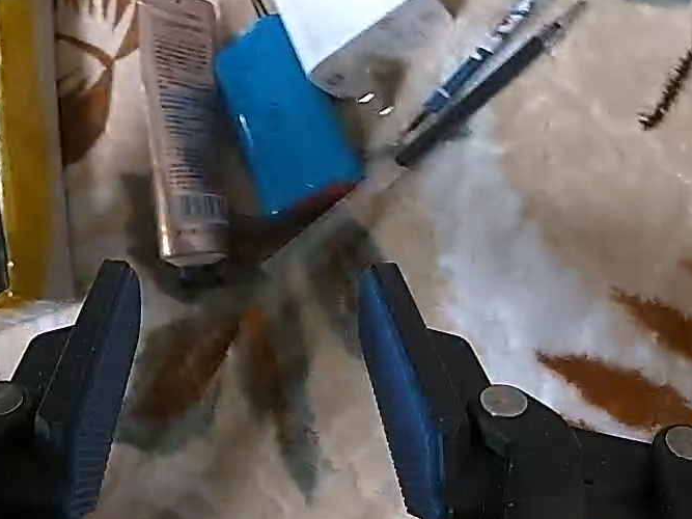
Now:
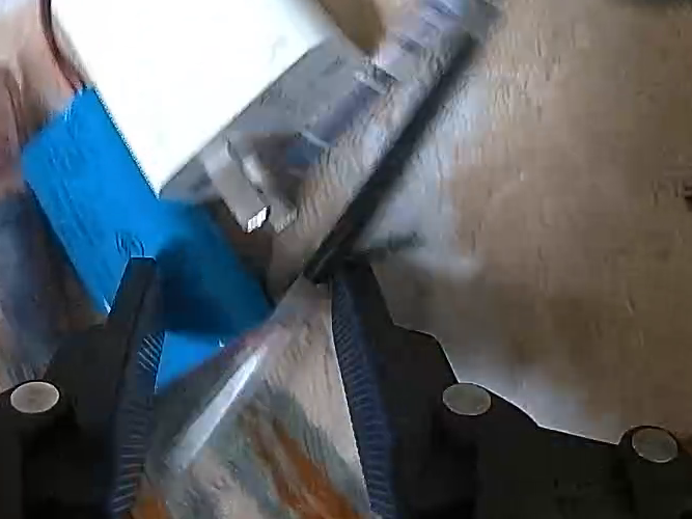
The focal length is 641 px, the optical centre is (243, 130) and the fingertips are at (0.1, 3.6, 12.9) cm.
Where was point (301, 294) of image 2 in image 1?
[386, 163]
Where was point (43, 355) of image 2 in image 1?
[204, 196]
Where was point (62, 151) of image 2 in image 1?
[246, 57]
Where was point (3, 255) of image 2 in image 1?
[191, 128]
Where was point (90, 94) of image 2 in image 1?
[275, 18]
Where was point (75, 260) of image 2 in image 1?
[240, 134]
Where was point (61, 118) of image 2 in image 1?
[246, 37]
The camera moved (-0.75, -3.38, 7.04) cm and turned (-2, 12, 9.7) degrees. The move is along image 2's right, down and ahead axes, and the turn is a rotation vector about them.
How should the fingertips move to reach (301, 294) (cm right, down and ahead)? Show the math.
In image 1: (386, 163)
Lens distortion: small
With the camera's turn undone = (386, 163) rotated by (2, -12, -9.7) degrees = (252, 127)
Parallax in y = 127 − 294 = -167 px
Pixels from centre = 127 − 130 = -3 px
Depth = (focal length × move down − pixels from centre × move ahead) ÷ parallax = (641 × (-3.38) − (-3) × 7.04) ÷ (-167) = (-2166.58 − (-21.12)) ÷ (-167) = -2145.46 ÷ (-167) = 12.8 cm
Right of the camera = (x − centre x) × depth ÷ focal length = (301 − 243) × 12.8 ÷ 641 = 1.2 cm
Down from the camera = (y − centre y) × depth ÷ focal length = (294 − 130) × 12.8 ÷ 641 = 3.3 cm
From the fingertips = (right, down, depth) − fingertips = (1.2, 3.3, 12.8) − (0.1, 3.6, 12.9) = (1.1, -0.3, -0.1) cm
Is that point where the fingertips would close? yes
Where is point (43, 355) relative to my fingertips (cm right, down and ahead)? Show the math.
In image 1: (204, 196)
Lens distortion: too large to triangulate
Depth ≈ 14.0 cm
Right of the camera ≈ -4.8 cm
Down from the camera ≈ 5.3 cm
From the fingertips = (right, down, depth) − fingertips = (-4.8, 5.3, 14.0) − (0.1, 3.6, 12.9) = (-4.9, 1.7, 1.1) cm
Is that point where the fingertips would close? no
